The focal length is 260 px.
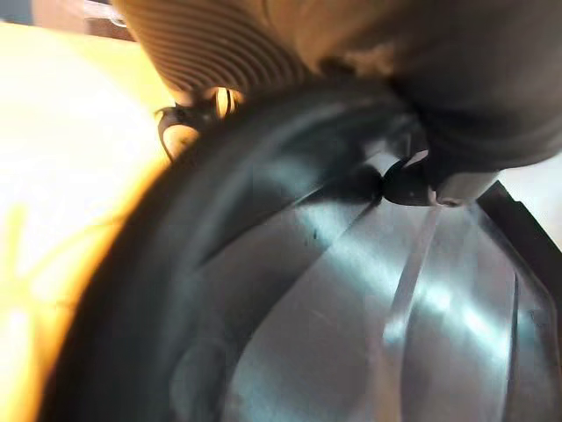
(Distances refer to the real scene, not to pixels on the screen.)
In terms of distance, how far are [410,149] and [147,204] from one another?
0.269 feet

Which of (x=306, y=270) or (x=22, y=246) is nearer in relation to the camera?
(x=306, y=270)

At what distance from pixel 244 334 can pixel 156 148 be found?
20.2 centimetres

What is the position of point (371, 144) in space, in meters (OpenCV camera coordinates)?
(0.026, -0.023, 0.082)

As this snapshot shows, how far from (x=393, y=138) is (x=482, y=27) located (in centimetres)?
4.0

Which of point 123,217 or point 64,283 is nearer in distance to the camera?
point 123,217

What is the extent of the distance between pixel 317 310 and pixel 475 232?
14.0 cm

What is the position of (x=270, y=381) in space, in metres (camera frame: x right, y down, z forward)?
(-0.005, 0.040, 0.066)

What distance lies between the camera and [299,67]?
0.070 meters

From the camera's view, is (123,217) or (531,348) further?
(531,348)

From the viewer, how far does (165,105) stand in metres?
0.138

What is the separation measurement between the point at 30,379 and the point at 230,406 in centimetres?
14.2

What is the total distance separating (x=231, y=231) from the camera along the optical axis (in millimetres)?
67

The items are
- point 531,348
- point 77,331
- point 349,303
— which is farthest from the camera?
point 531,348

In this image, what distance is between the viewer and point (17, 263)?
0.148 m

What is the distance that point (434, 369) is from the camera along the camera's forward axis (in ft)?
0.369

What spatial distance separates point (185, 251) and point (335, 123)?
0.051 metres

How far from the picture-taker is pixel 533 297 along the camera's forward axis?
6.43 inches

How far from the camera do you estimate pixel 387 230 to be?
10.8 centimetres

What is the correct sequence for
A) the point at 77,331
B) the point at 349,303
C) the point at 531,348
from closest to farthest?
1. the point at 77,331
2. the point at 349,303
3. the point at 531,348

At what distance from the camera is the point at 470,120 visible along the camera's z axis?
48 mm

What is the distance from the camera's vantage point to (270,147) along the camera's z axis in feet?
0.223

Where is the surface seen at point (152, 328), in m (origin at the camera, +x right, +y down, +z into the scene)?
(-0.030, 0.024, 0.058)
